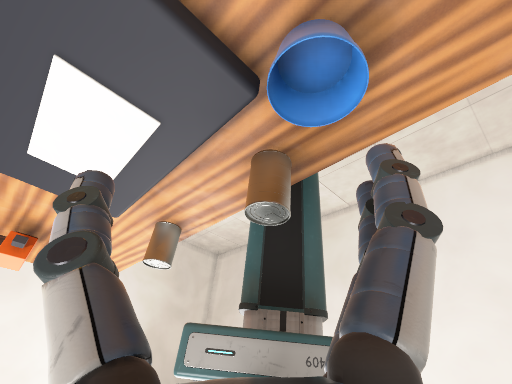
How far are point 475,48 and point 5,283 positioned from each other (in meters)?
2.38

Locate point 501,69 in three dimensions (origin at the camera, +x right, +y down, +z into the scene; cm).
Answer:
(23.8, -11.9, 24.9)

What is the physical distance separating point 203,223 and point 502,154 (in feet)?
5.09

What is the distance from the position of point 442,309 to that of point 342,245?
638mm

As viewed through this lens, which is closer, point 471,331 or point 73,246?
point 73,246

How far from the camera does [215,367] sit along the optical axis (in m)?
0.41

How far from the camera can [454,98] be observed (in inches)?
10.93

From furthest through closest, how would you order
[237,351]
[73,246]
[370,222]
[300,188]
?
[300,188] > [237,351] > [370,222] > [73,246]

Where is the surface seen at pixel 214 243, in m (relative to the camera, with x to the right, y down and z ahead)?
(-0.419, 0.520, 2.595)

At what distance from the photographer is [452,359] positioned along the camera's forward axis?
1084 mm

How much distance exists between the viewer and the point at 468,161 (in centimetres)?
138.1

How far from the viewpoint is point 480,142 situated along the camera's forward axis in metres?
1.27

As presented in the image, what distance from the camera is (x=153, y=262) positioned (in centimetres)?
55.5

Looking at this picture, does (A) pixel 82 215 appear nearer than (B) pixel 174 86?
Yes

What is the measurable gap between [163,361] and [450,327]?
202.0 centimetres

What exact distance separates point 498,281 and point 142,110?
1.48m

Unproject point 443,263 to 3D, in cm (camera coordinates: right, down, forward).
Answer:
(92.1, 35.1, 126.2)

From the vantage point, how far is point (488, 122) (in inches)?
46.27

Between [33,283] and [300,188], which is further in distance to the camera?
[33,283]

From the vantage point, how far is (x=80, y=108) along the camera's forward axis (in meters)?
0.29

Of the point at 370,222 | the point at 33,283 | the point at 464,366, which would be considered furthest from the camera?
the point at 33,283

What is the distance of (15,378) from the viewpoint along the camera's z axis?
4.979ft

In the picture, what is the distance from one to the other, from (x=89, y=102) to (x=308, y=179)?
2.295 feet
